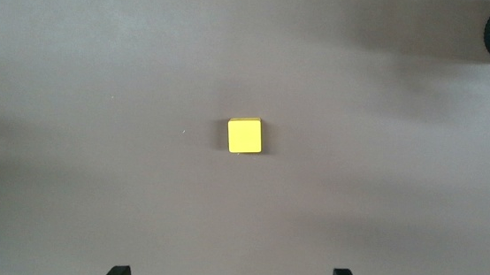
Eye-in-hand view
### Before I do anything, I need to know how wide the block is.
Approx. 0.053 metres.

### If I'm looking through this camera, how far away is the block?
Approx. 0.523 metres.

